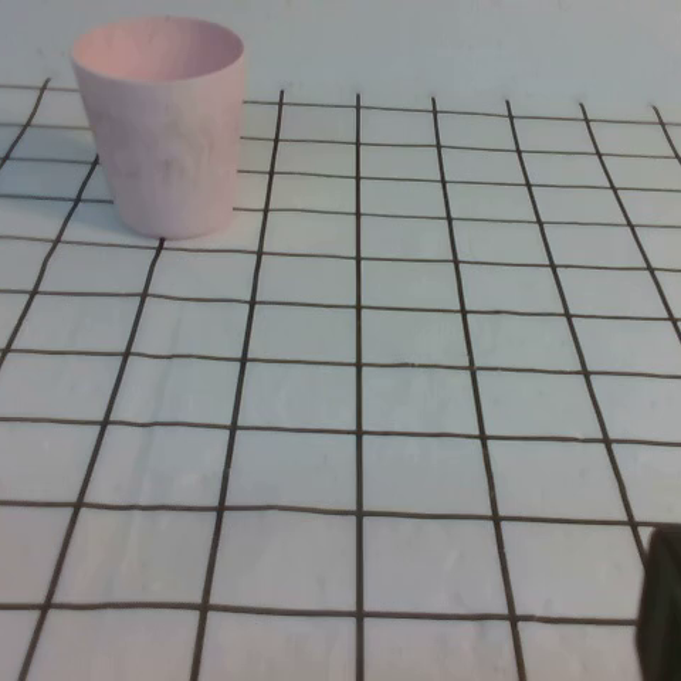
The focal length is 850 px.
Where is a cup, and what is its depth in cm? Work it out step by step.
Position in the image: (159, 126)
Endpoints: (91, 128), (240, 128)
Size in pixels = 240 - 91 = 149 px
True size ≈ 6.0 cm
Depth = focal length × true size / size in pixels = 850 × 6.0 / 149 = 34.2 cm
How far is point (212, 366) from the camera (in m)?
0.322
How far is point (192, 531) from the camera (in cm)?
27.0
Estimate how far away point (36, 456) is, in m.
0.288
